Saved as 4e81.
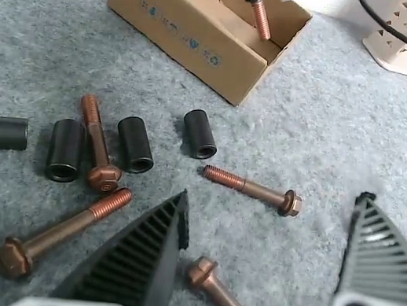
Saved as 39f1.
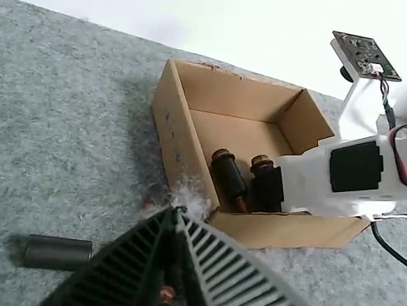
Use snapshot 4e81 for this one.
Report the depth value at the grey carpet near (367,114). 0.418 m
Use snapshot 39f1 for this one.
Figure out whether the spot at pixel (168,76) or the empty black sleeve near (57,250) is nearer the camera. The empty black sleeve near (57,250)
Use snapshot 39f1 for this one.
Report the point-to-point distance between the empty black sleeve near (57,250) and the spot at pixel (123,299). 0.135 m
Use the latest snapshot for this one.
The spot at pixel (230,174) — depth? 0.303 m
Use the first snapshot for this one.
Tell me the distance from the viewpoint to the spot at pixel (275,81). 0.372 m
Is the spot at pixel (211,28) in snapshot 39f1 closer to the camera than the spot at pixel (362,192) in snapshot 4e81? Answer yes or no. No
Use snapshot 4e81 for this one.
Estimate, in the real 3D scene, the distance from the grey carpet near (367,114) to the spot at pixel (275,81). 0.130 m
